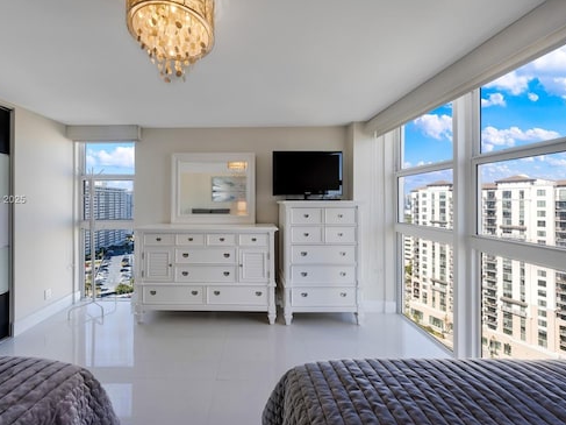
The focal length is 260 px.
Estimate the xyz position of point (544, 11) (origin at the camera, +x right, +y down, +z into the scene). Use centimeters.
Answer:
(126, -100, 144)

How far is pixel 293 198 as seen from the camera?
11.0ft

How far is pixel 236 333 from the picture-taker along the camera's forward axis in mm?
2665

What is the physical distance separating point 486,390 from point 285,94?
87.9 inches

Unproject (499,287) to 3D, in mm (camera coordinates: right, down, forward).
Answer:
(1468, 507, 2105)

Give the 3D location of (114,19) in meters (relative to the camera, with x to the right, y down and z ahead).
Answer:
(-0.90, -1.03, 1.23)

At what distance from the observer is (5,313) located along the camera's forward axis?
225 centimetres

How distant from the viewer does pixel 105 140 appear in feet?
9.91

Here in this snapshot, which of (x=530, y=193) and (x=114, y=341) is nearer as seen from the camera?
(x=530, y=193)

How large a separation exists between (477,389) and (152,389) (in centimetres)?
188

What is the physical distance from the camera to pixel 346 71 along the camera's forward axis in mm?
1996

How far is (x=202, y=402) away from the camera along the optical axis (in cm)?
174

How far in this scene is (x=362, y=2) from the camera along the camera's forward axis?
4.24 feet

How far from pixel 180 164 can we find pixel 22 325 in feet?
7.70

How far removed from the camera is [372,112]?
2.94 metres

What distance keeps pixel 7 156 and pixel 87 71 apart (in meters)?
1.45

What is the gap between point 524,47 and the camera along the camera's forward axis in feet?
5.10

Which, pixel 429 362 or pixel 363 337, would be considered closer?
pixel 429 362

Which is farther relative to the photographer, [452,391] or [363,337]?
[363,337]

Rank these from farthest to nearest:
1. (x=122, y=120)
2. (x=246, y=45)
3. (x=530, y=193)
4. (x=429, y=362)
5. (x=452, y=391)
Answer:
(x=122, y=120) → (x=530, y=193) → (x=246, y=45) → (x=429, y=362) → (x=452, y=391)

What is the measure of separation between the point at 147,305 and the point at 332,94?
2.86 meters

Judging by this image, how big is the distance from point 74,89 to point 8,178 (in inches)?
47.5

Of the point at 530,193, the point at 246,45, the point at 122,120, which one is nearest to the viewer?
the point at 246,45
